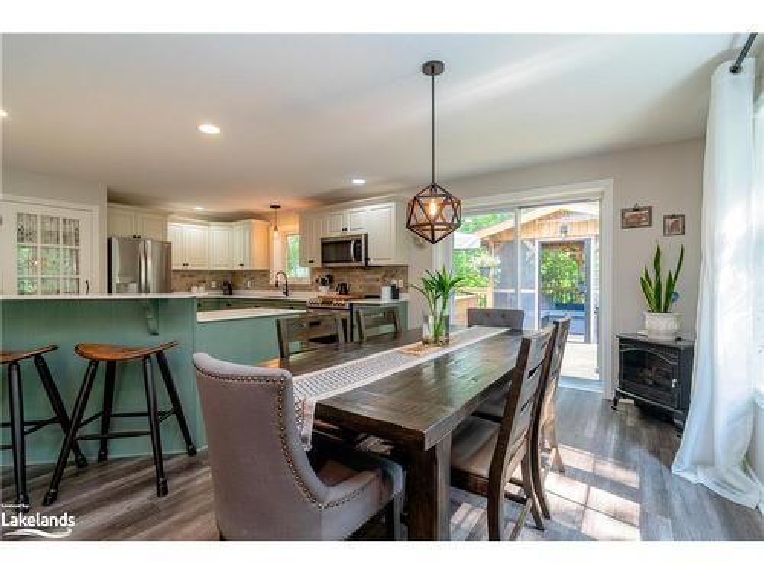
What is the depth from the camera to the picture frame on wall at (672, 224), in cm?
312.5
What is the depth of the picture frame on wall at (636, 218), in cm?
329.3
